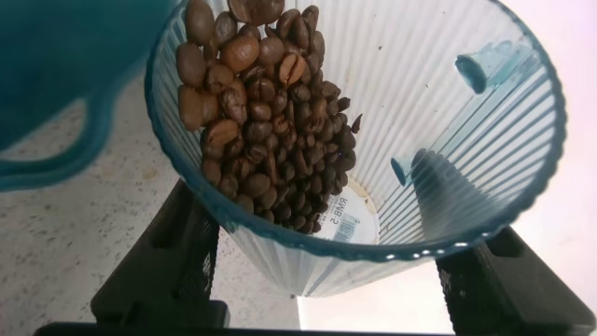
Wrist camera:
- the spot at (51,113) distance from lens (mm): 110
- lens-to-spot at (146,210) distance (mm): 237
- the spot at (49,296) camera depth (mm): 182
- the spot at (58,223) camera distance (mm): 181
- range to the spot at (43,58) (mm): 129
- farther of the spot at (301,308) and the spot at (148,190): spot at (301,308)
